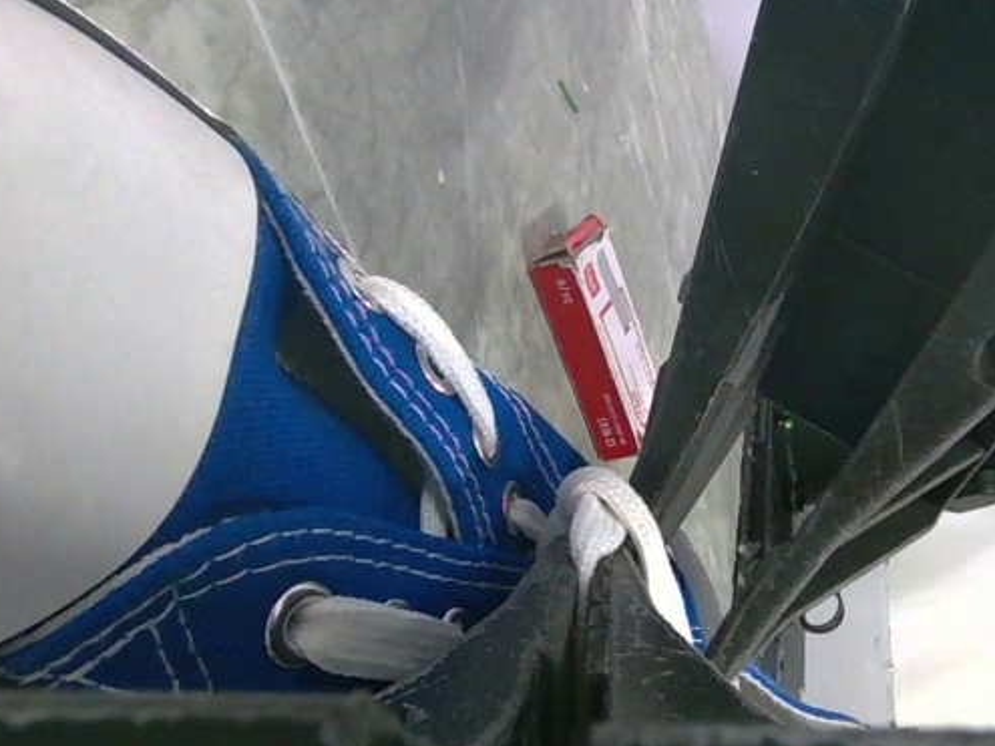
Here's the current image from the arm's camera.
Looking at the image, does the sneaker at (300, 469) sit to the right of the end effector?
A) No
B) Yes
A
